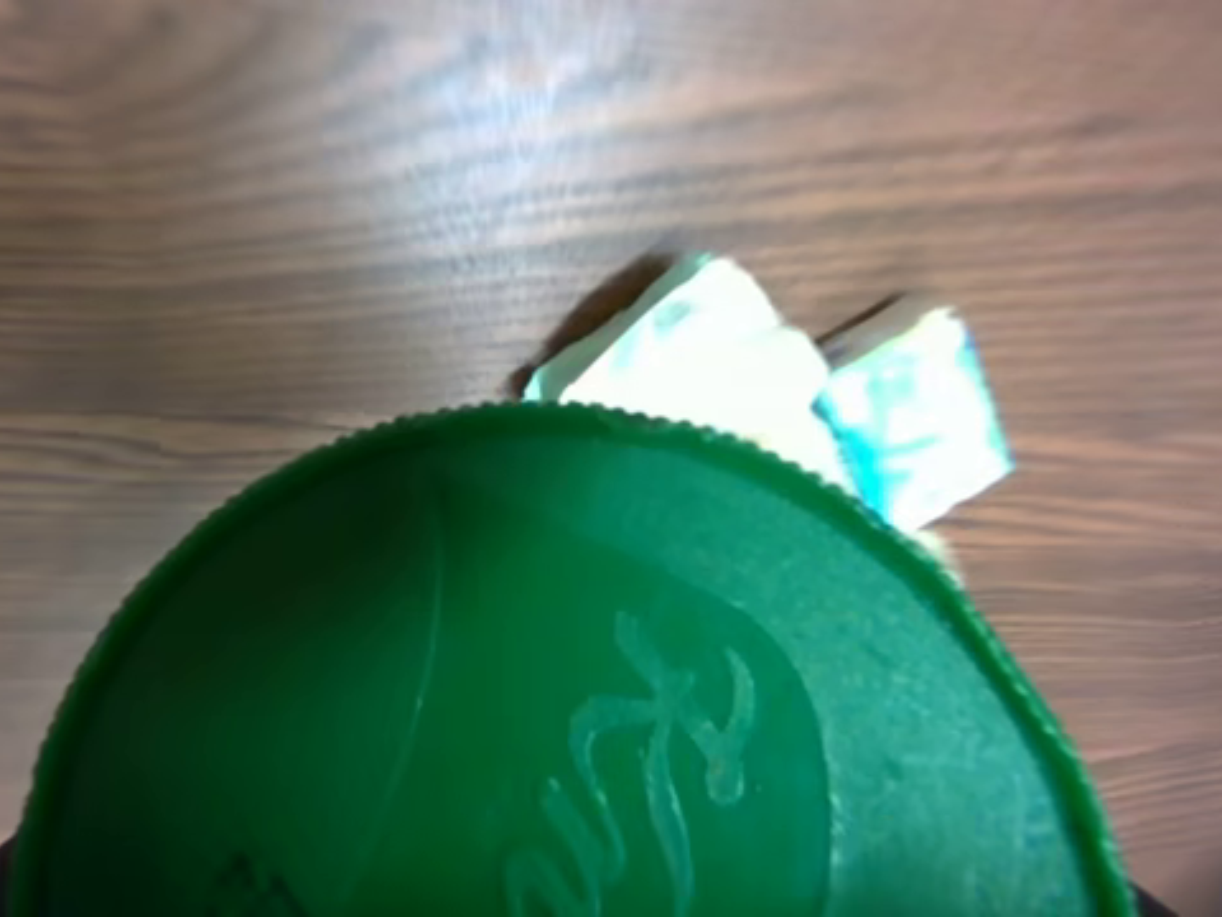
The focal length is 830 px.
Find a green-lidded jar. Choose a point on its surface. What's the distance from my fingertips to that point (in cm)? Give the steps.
Where the fingertips would meet: at (481, 753), depth: about 9.5 cm
Green-lidded jar: at (561, 689), depth: about 5.8 cm
Ahead = object depth - fingertip depth = 5.8 - 9.5 = -3.7 cm
Right of the fingertips: about 0.6 cm
Down from the fingertips: about -1.8 cm
Straight-line distance = sqrt(ahead^2 + right^2 + down^2) = sqrt((-3.7)^2 + 0.6^2 + (-1.8)^2) = 4.2 cm
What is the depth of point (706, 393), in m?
0.244
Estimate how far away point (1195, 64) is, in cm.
29.8
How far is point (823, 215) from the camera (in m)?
0.290
